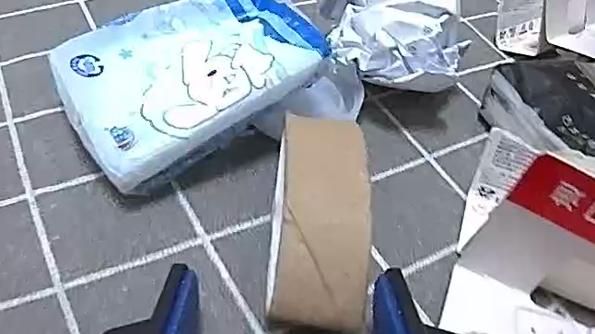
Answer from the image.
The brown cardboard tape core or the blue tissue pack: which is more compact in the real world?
the brown cardboard tape core

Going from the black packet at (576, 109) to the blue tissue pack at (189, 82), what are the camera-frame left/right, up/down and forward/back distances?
left: 0.129m / up: 0.006m / back: 0.019m

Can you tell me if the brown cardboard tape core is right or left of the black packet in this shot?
left

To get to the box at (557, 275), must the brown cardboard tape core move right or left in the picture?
right

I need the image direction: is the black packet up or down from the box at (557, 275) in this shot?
up

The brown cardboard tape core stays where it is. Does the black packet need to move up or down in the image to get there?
down

